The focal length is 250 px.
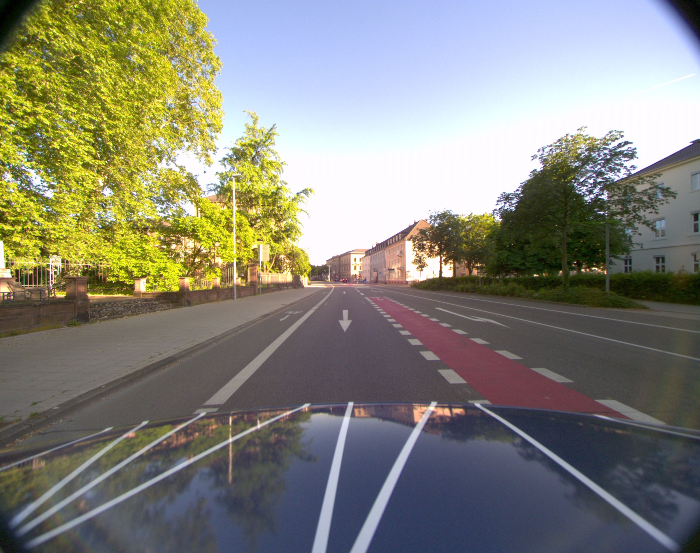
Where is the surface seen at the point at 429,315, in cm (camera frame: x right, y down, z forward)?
(333, 154, 1048)

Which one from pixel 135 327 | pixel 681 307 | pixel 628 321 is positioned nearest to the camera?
pixel 135 327

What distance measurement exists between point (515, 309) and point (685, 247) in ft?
95.8

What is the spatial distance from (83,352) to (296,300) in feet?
42.2

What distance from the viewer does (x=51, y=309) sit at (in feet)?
22.3

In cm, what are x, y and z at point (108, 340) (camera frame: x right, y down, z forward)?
(-624, 158, 631)

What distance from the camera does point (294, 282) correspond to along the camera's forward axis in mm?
36153

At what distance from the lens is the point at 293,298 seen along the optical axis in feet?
66.0

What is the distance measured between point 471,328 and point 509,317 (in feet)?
10.2

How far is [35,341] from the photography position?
6087mm

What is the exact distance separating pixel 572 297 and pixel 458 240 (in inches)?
628

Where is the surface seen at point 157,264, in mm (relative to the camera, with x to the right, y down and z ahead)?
(-11759, -874, 14900)

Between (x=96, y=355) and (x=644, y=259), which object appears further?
(x=644, y=259)

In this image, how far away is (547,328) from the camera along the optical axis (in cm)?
767

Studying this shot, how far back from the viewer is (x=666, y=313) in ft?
37.0

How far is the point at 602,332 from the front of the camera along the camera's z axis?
7107mm

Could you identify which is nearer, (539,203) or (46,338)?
(46,338)

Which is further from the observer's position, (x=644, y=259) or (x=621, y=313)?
(x=644, y=259)

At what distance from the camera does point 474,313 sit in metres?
10.8

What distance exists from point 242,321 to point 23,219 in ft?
56.0

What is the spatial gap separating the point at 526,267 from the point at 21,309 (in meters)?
34.2

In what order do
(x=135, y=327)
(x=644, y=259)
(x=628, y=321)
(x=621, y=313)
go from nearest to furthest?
(x=135, y=327) → (x=628, y=321) → (x=621, y=313) → (x=644, y=259)

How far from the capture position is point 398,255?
210 feet
